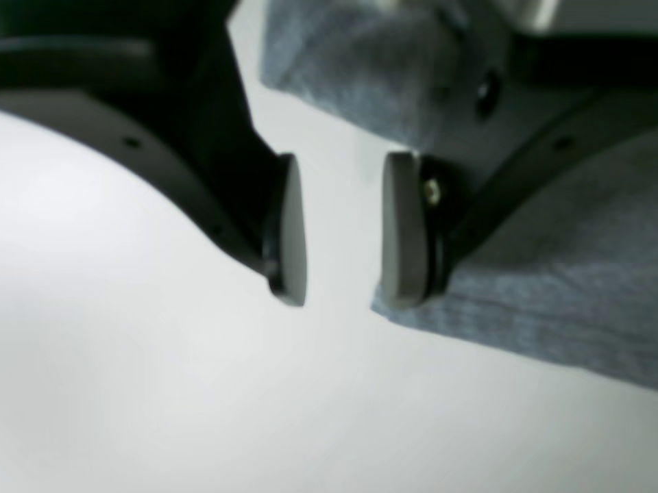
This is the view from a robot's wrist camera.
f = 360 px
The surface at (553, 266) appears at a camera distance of 180 mm.
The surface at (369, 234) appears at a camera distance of 175 mm.
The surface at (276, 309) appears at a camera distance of 182 mm.
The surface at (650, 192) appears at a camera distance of 172 mm.
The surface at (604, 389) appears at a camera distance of 192 mm.
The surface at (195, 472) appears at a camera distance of 196 mm.
